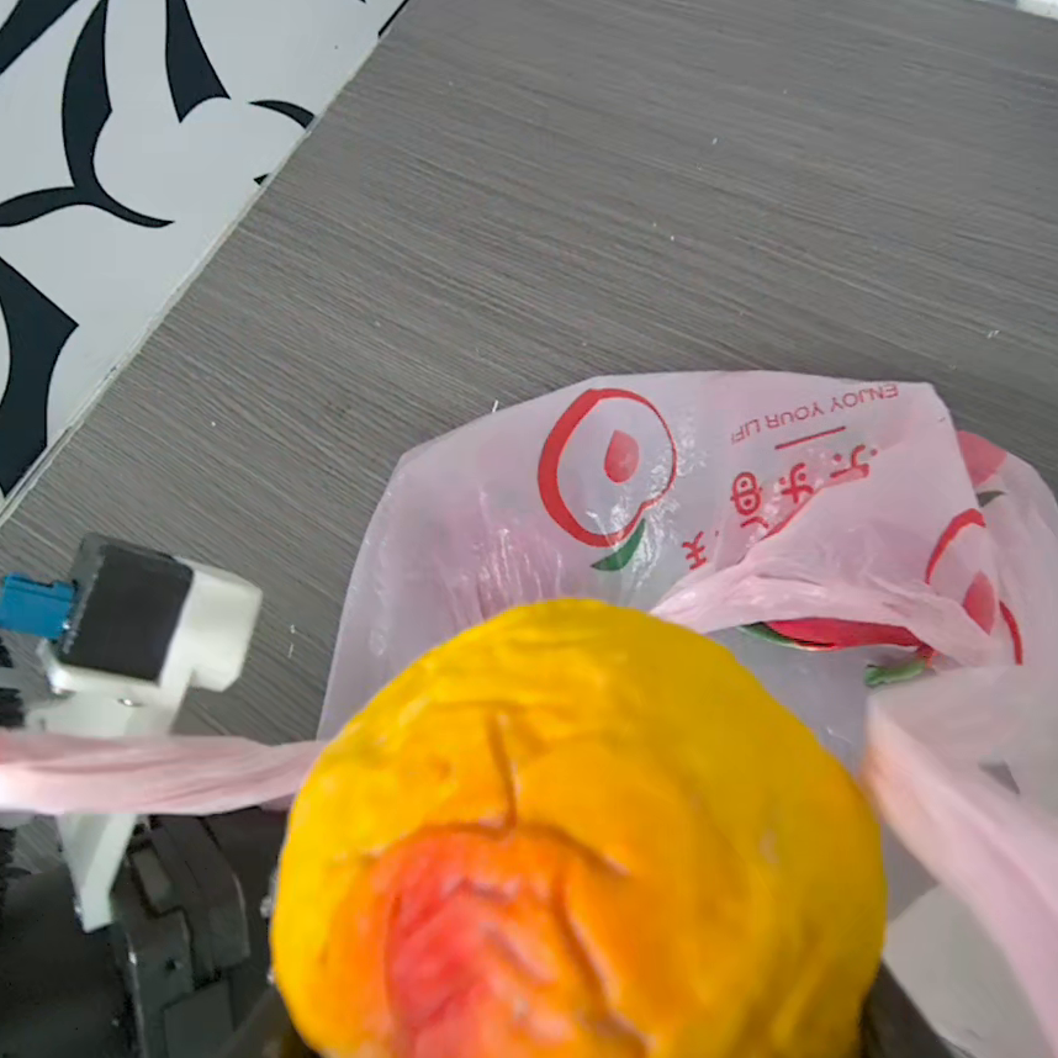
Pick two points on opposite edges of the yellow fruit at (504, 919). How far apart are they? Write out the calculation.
Actual size: about 5.9 cm
Endpoints: (274, 919), (883, 919)
Size in the image = 883 - 274 = 609 px
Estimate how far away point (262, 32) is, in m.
0.59
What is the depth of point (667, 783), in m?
0.08
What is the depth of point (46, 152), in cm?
51.3
